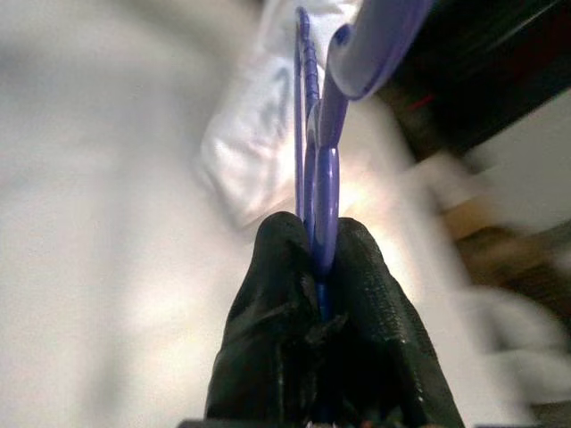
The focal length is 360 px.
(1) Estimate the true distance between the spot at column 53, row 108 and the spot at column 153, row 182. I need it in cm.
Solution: 7.2 cm
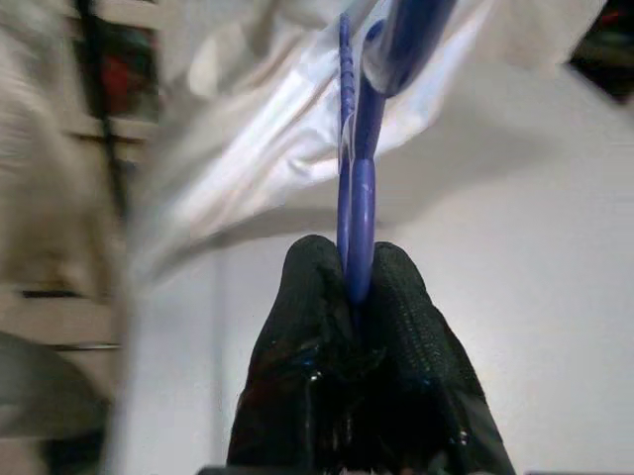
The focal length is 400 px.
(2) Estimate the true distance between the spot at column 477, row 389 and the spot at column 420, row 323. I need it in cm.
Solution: 1.3 cm
